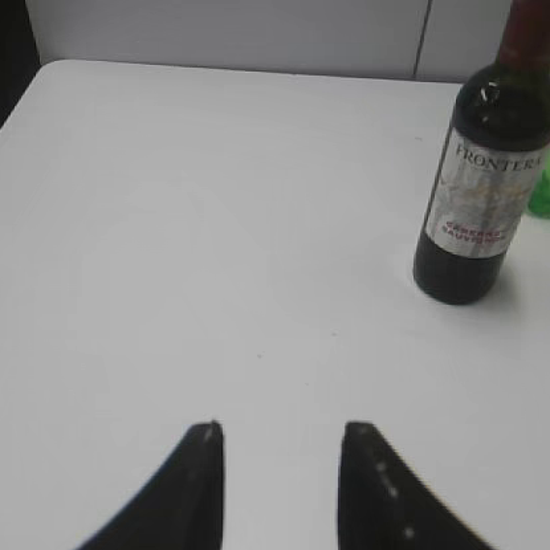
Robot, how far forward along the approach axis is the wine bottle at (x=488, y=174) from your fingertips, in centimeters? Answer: 27.2 cm
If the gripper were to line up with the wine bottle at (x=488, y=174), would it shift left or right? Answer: Right
